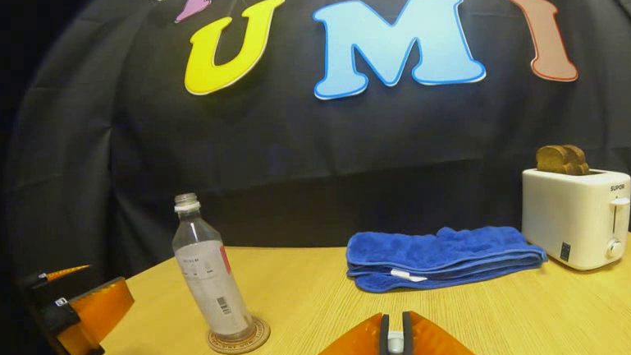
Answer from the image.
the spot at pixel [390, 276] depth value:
37.5 cm.
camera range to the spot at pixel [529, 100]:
43.6 cm.
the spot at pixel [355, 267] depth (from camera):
42.7 cm.
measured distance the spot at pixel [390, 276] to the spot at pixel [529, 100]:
54.2 cm.
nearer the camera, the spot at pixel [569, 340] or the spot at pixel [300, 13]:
The spot at pixel [569, 340].
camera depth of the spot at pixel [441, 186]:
52.0 cm.
